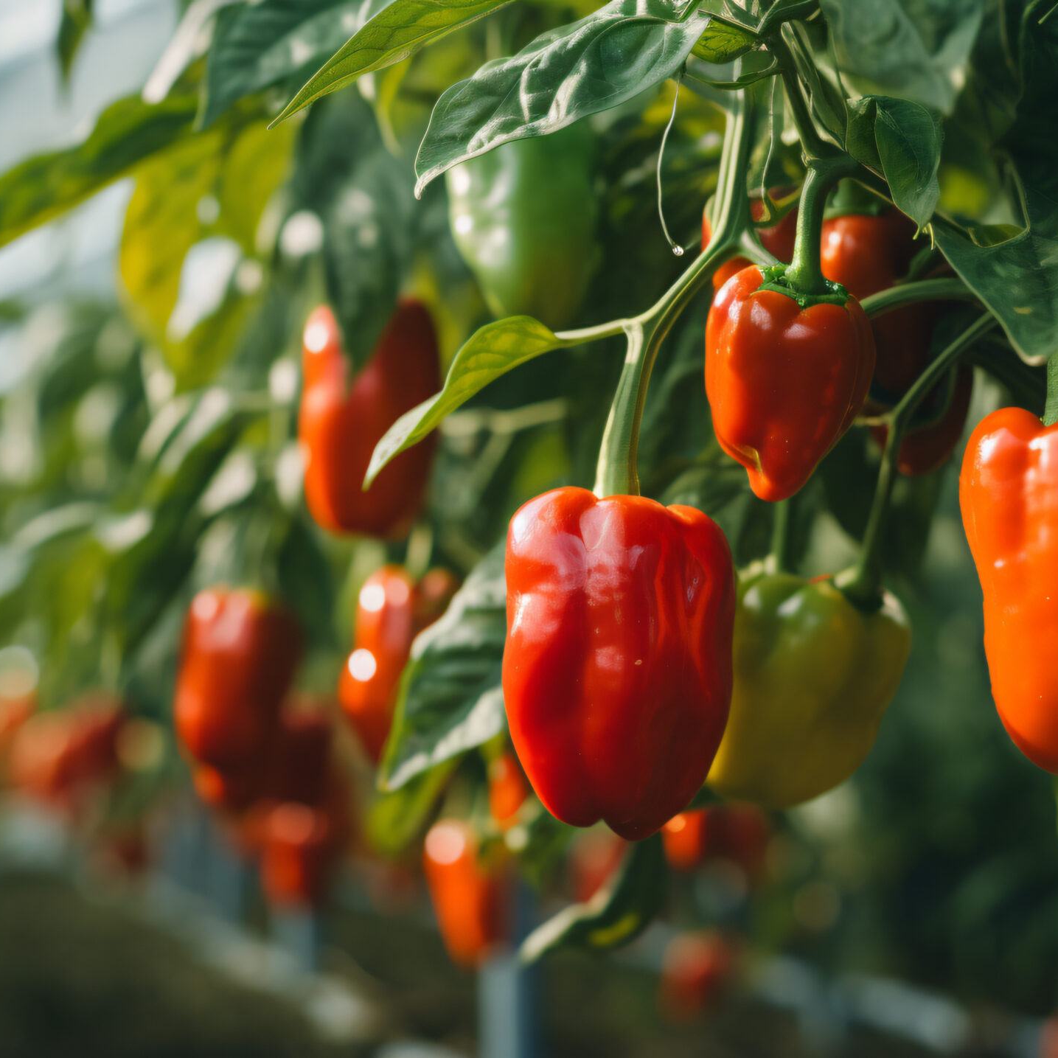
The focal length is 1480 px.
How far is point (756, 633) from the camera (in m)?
0.55
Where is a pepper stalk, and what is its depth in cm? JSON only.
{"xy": [672, 304], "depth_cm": 47.9}
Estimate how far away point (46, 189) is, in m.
0.66
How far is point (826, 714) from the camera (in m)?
0.54
